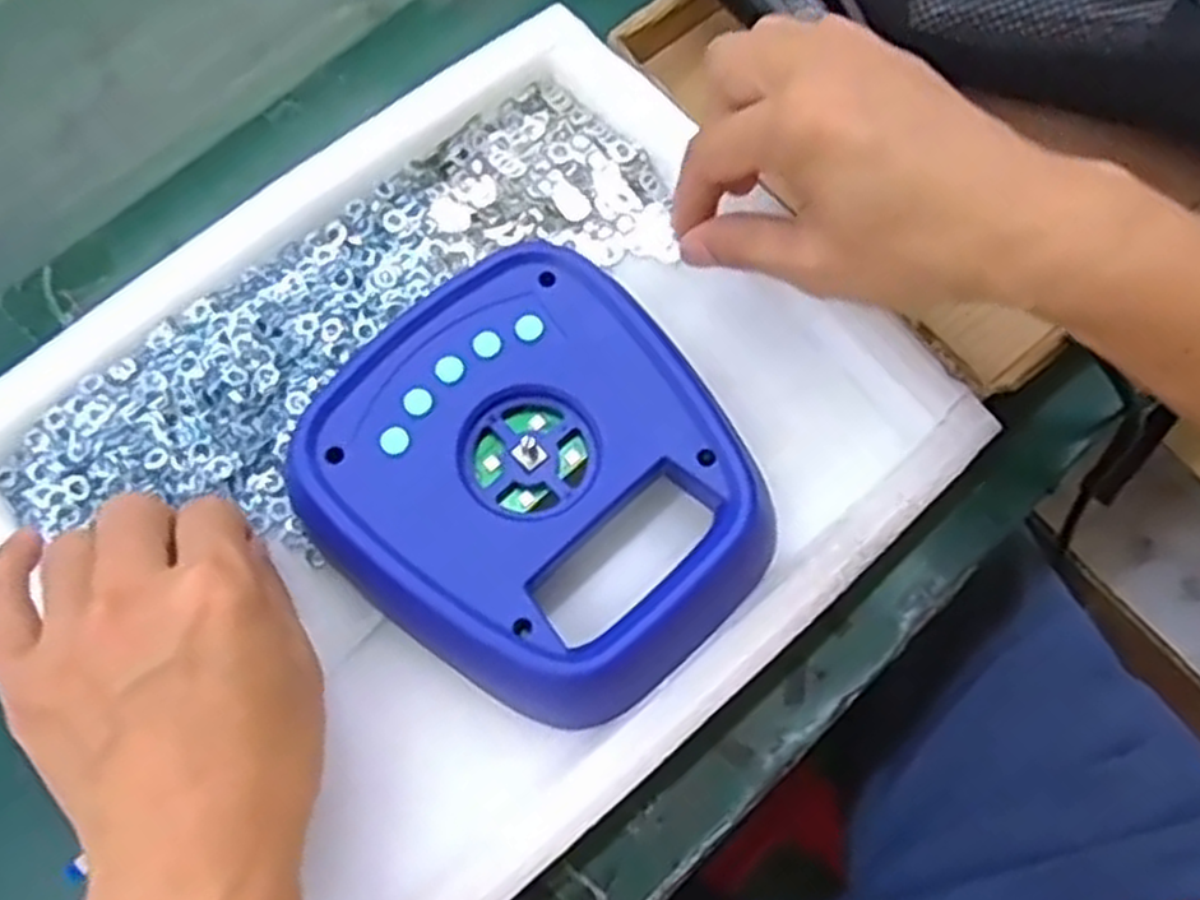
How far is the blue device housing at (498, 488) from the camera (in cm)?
38.5
